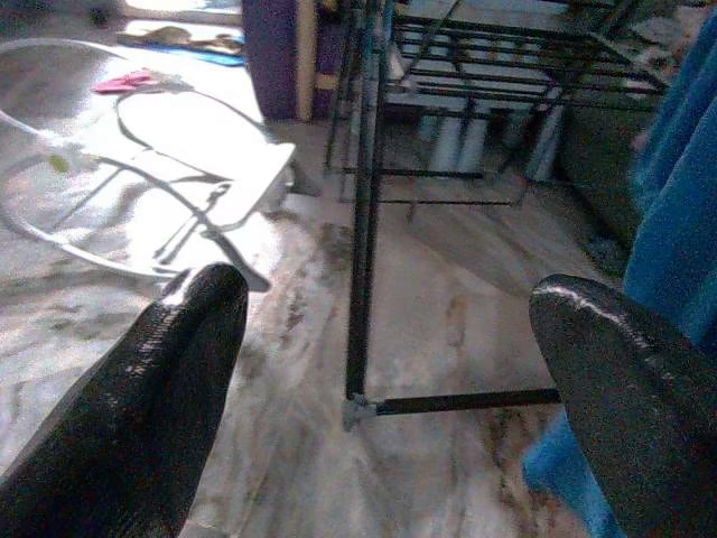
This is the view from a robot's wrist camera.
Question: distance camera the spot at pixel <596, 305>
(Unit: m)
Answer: 0.08 meters.

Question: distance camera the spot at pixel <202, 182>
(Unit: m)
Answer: 1.21 meters.

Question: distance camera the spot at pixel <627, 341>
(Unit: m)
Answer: 0.07 meters.

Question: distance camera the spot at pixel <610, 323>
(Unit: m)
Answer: 0.08 meters.

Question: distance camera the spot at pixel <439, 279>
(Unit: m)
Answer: 1.07 meters.

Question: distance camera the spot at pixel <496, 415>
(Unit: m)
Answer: 0.84 meters.

